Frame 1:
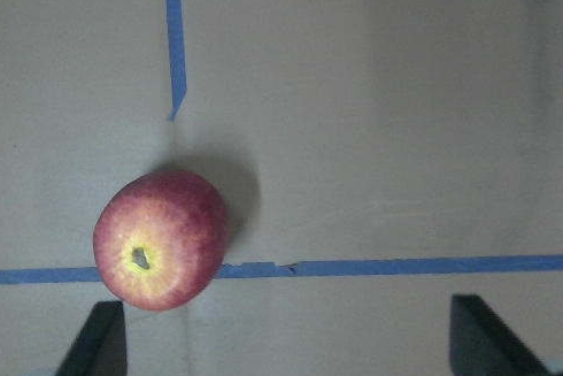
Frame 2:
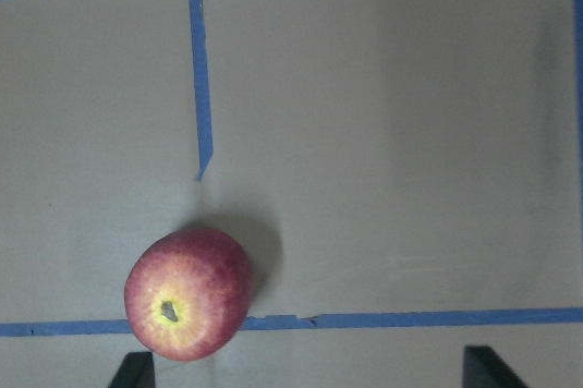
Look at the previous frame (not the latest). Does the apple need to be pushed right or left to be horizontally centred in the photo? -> right
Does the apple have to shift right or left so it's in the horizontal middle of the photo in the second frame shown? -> right
